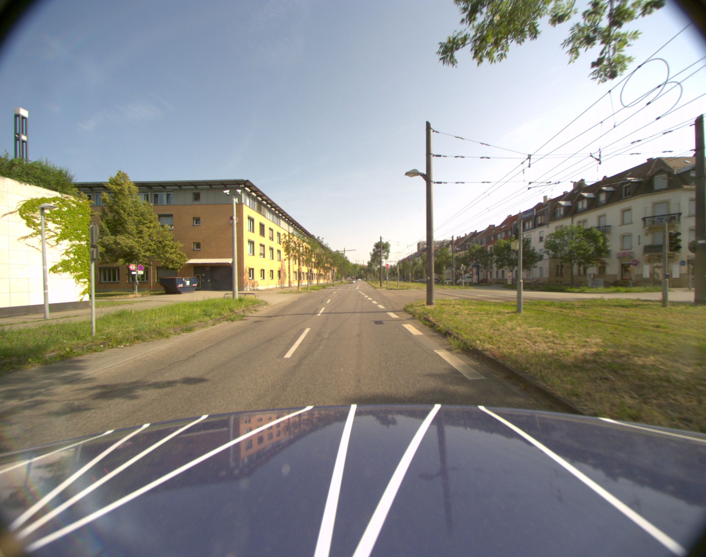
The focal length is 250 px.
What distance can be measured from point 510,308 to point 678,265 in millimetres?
29828

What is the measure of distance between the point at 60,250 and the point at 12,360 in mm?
11042

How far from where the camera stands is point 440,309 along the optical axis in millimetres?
11858

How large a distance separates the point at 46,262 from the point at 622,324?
23.4 meters

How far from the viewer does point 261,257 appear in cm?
3628

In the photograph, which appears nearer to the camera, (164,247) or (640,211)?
(164,247)

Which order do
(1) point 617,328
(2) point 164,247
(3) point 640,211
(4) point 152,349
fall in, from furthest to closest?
(3) point 640,211
(2) point 164,247
(1) point 617,328
(4) point 152,349

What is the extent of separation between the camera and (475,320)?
8661 millimetres

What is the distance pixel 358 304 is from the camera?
16613 millimetres

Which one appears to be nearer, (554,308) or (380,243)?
(554,308)

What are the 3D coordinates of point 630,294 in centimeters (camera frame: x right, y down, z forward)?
(2802, 140, 2512)

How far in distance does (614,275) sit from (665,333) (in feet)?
132

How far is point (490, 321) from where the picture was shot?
8.17 metres

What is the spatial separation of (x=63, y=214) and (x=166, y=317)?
29.7 feet

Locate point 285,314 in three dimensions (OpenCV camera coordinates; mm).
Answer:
(-3523, 1725, 12768)

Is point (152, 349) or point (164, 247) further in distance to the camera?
point (164, 247)

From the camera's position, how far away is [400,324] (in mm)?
9119

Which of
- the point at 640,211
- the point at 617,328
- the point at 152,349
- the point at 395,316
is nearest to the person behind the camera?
the point at 152,349

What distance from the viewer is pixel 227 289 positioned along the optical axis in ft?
104

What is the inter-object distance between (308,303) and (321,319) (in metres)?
7.55

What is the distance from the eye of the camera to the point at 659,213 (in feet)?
100.0

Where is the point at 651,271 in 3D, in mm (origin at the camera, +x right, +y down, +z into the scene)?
(37019, -1247, 30896)

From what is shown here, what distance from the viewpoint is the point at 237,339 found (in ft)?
24.3
